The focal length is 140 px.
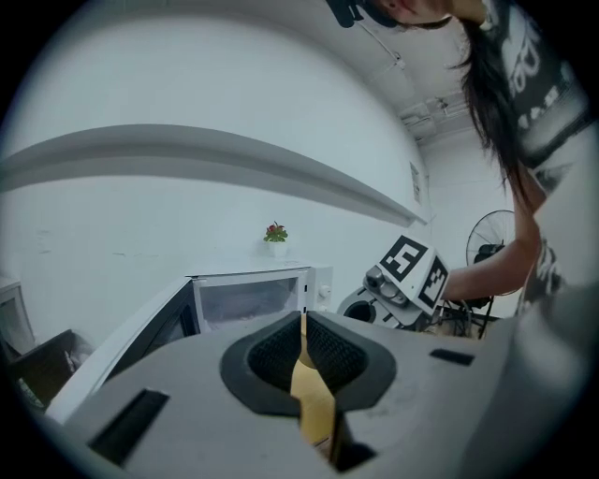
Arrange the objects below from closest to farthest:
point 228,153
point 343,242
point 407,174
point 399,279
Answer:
point 399,279, point 228,153, point 343,242, point 407,174

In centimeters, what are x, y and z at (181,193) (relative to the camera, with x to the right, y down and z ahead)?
(-53.4, -20.2, 50.3)

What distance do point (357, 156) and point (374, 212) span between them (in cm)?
59.6

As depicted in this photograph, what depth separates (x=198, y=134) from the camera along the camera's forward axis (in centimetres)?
43.1

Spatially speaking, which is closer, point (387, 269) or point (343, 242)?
point (387, 269)

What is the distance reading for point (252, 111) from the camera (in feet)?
1.653

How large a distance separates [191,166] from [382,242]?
1624 millimetres

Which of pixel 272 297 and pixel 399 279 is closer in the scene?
pixel 399 279

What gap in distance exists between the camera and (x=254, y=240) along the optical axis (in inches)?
26.82

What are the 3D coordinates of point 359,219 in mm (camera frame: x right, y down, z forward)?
(494, -160, 1130)

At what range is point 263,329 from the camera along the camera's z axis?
7.1 centimetres

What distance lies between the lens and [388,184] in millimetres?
1128

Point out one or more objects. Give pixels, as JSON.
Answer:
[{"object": "thin yellow strip", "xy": [316, 402]}]

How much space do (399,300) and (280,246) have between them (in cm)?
52.4

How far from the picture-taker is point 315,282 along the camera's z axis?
445 millimetres

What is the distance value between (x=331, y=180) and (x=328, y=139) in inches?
10.21

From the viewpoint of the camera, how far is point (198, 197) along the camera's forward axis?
0.546m

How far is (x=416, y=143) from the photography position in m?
1.977
